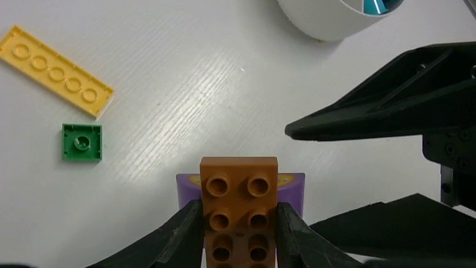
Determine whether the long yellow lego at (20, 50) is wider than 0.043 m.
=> nope
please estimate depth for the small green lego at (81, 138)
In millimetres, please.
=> about 300 mm
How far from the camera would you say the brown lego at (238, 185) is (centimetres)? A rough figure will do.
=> about 14 cm
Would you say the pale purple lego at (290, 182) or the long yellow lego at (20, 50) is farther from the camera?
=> the long yellow lego
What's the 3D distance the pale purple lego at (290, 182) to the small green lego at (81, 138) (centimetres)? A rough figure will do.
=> about 23 cm
